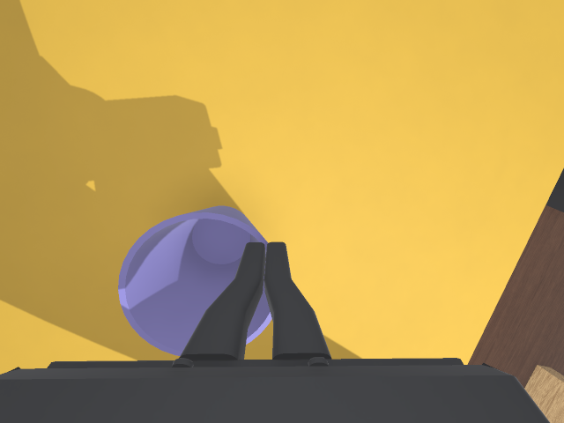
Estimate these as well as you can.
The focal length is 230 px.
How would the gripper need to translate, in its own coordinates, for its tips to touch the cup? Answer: 6.3 cm left, 5.2 cm down and 3.3 cm forward
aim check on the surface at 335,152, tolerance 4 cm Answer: No
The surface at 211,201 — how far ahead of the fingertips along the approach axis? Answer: About 8.7 cm
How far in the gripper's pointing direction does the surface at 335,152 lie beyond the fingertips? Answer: About 11.8 cm
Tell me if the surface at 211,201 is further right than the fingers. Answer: No
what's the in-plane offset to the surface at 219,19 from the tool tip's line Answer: 3.9 cm left and 10.8 cm up
